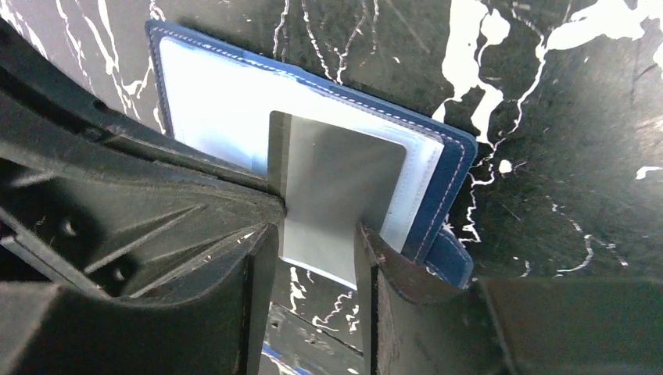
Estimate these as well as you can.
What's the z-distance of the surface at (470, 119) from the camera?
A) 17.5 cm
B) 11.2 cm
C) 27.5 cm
B
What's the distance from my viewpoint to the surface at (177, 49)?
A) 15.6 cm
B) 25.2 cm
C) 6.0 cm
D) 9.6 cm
A
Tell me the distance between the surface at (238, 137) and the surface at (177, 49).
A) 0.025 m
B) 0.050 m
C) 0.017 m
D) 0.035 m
B
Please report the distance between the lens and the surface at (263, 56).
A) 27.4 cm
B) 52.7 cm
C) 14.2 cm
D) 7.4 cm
C
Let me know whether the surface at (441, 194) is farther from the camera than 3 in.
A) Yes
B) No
A
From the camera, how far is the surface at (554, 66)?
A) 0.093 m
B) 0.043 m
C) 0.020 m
A
